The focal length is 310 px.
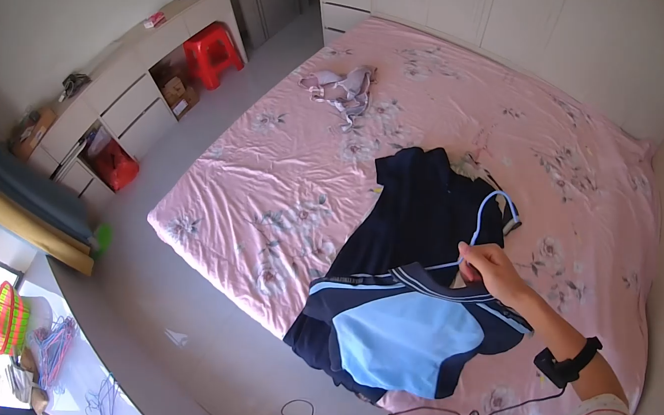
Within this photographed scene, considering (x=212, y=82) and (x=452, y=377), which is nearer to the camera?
(x=452, y=377)

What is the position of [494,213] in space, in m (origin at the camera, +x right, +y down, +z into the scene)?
(0.581, 0.016, 0.994)

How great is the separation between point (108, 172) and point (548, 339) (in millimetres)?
2304

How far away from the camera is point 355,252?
99.4 cm

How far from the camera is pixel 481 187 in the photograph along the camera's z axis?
1061 mm

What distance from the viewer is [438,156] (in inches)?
44.49

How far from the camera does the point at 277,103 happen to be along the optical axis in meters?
1.36

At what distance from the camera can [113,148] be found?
169.3cm

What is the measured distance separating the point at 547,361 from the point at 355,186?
0.88m

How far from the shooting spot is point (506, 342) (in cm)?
47.2

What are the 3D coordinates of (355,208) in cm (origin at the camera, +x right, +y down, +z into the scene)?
(8.3, 0.5, 107.9)

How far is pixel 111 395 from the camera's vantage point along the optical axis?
0.81 meters

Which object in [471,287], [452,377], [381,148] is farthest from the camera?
[381,148]

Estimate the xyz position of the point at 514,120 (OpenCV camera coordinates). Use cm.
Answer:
(87.6, -43.9, 125.9)

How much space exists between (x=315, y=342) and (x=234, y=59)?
2.20 metres

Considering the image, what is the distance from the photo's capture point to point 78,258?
4.135 ft

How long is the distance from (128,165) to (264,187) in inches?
51.77

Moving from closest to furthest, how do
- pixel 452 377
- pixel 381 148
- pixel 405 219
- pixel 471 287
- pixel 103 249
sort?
pixel 471 287 → pixel 452 377 → pixel 405 219 → pixel 381 148 → pixel 103 249

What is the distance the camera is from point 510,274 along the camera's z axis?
334 mm

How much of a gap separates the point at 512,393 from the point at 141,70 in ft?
8.24

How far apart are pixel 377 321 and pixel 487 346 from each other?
0.24 meters
